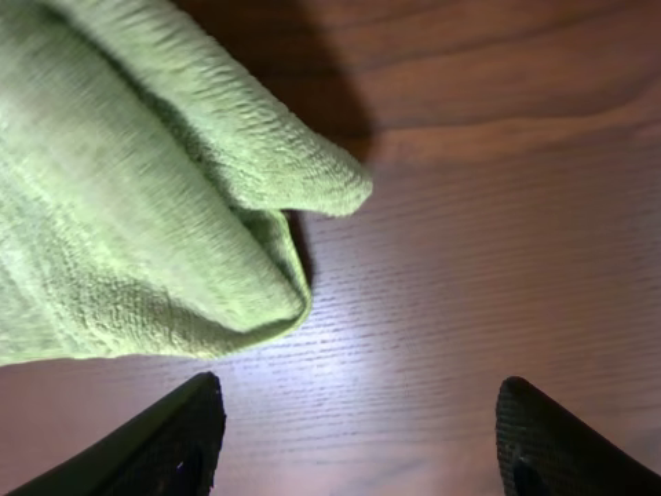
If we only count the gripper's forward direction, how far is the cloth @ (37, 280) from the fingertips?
Around 10.6cm

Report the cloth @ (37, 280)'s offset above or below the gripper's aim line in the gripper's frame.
Down by 2.8cm

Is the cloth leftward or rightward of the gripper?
Left

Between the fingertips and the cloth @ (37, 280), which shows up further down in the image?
The fingertips

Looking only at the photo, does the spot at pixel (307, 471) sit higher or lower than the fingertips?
Lower

